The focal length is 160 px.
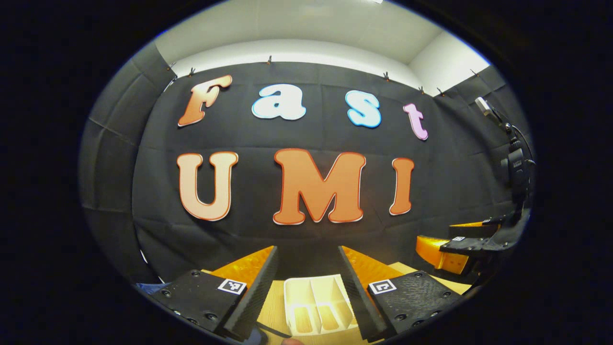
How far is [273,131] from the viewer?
523 mm

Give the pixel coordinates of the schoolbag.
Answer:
[144,287]

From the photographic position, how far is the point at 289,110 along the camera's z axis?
0.54 meters

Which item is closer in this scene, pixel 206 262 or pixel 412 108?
pixel 206 262

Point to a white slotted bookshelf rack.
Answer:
(318, 302)

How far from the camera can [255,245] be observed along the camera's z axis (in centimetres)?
50.0

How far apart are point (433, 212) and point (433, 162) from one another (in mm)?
311

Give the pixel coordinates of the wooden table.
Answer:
(273,306)

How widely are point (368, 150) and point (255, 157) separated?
43.1 cm

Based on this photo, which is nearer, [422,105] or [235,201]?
[235,201]

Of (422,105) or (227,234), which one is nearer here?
(227,234)

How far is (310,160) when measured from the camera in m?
0.53

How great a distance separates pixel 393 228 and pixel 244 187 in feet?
2.11

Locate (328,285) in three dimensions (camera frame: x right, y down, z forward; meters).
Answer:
(0.086, 0.445, 0.422)

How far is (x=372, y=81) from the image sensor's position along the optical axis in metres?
0.60

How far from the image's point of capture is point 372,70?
2.059 feet

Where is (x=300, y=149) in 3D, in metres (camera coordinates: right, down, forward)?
(-0.017, -0.111, 0.525)

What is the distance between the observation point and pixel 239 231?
0.49 metres

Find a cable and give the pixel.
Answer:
(529,145)

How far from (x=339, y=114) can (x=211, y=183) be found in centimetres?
57.8

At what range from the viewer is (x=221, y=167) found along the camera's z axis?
489 mm
